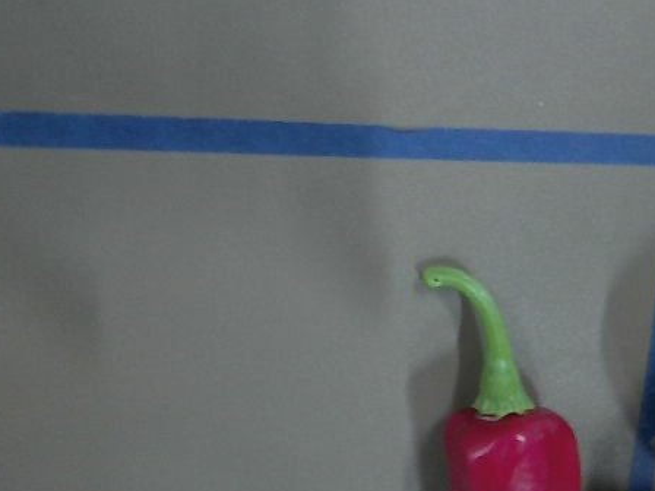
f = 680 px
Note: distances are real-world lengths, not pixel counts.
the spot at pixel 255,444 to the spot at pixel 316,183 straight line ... 3.4 inches
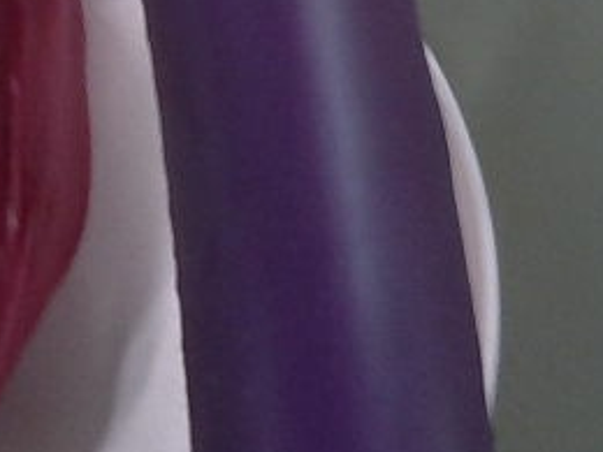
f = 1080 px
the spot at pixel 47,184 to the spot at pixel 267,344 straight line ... 5.3 inches
